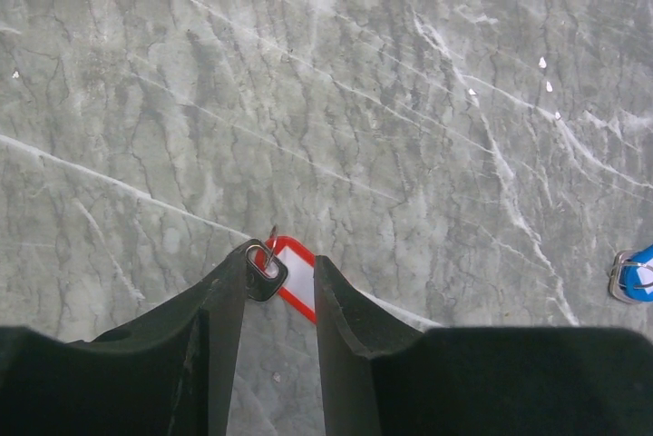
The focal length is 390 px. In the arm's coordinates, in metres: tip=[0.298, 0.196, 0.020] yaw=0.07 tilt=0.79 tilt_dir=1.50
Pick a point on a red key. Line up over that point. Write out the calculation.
Red key: pixel (297, 275)
Spot straight below the gripper: (273, 258)
Offset right in the picture ≈ 0.009 m
Offset up in the picture ≈ -0.008 m
Picture right, in the arm's axes = (cos(yaw), sin(yaw)) = (cos(0.07), sin(0.07)) = (0.998, 0.070)
Picture up, in the arm's axes = (-sin(yaw), cos(yaw)) = (-0.070, 0.998)
Move = offset right · picture right + offset up · picture up = 0.009 · (0.998, 0.070) + (-0.008) · (-0.070, 0.998) = (0.010, -0.007) m
New position = tip + move = (0.298, 0.196) + (0.010, -0.007) = (0.308, 0.189) m
Length of the move = √(0.010² + (-0.007)²) = 0.012 m
Lined up before the move (within 0.02 m)? 0.012 < 0.02, so yes
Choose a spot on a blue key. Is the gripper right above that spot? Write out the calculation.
Blue key: pixel (646, 272)
Spot straight below the gripper: (273, 258)
Offset right in the picture ≈ 0.177 m
Offset up in the picture ≈ -0.011 m
Picture right, in the arm's axes = (cos(yaw), sin(yaw)) = (cos(0.07), sin(0.07)) = (0.998, 0.070)
Picture up, in the arm's axes = (-sin(yaw), cos(yaw)) = (-0.070, 0.998)
Move = offset right · picture right + offset up · picture up = 0.177 · (0.998, 0.070) + (-0.011) · (-0.070, 0.998) = (0.177, 0.001) m
New position = tip + move = (0.298, 0.196) + (0.177, 0.001) = (0.475, 0.197) m
Length of the move = √(0.177² + 0.001²) = 0.177 m
Lined up (within 0.02 m)? 0.177 ≥ 0.02, so no
